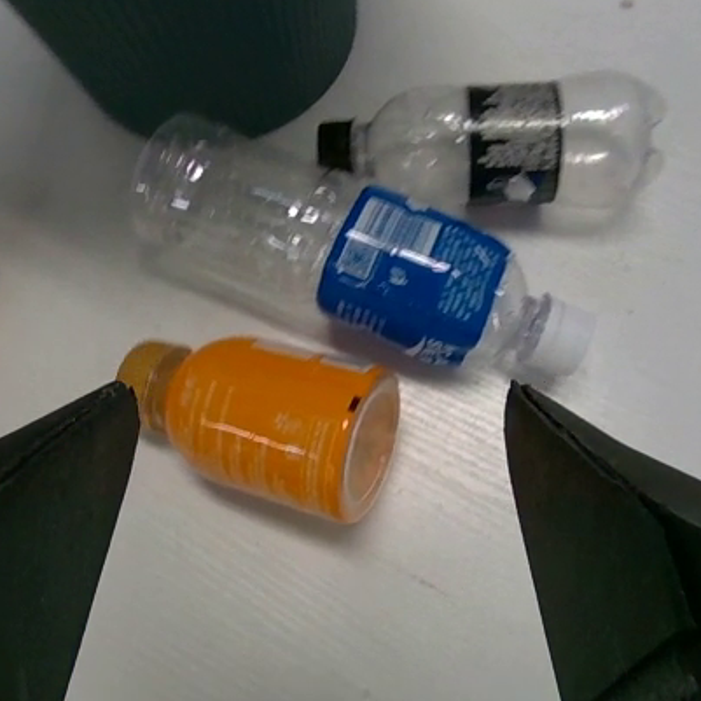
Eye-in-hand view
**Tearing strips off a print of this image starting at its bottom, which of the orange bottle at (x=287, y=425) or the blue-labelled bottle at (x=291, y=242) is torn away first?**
the orange bottle

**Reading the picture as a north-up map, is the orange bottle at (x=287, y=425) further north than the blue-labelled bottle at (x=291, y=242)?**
no

